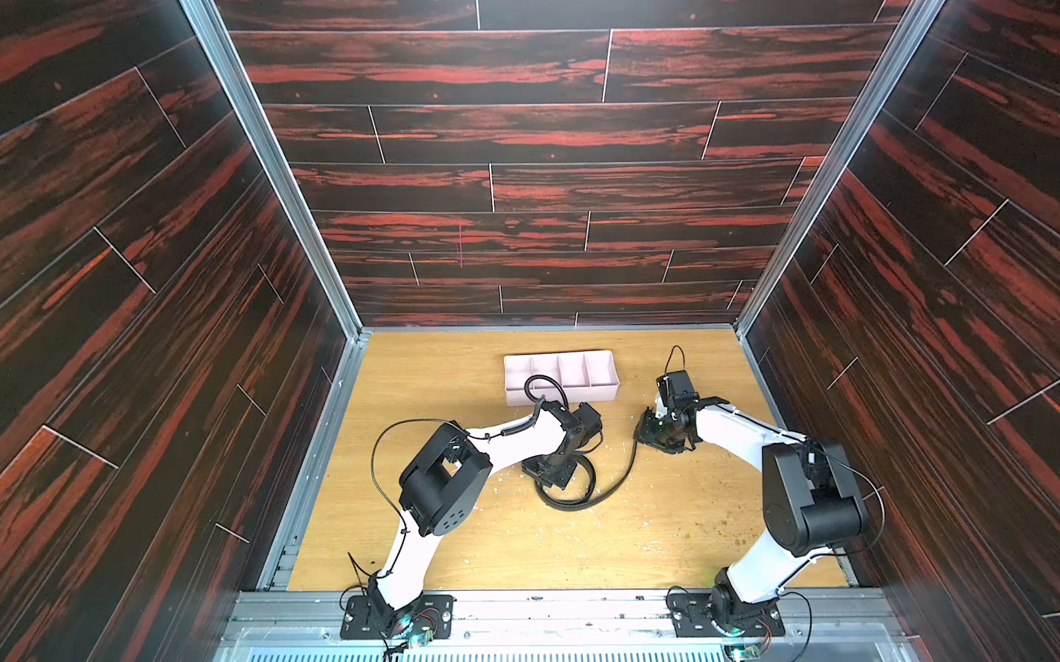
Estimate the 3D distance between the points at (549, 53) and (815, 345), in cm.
83.2
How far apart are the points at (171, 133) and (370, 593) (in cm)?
79.7
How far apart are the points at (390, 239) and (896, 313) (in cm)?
107.4
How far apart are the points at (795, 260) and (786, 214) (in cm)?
12.5
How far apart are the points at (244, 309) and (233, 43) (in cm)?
46.9
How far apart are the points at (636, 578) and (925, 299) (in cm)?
70.8
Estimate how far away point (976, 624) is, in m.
0.616
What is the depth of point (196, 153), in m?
0.680
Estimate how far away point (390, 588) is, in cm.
62.5
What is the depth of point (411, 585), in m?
0.632
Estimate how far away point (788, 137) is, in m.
0.827
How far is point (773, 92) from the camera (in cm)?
77.0
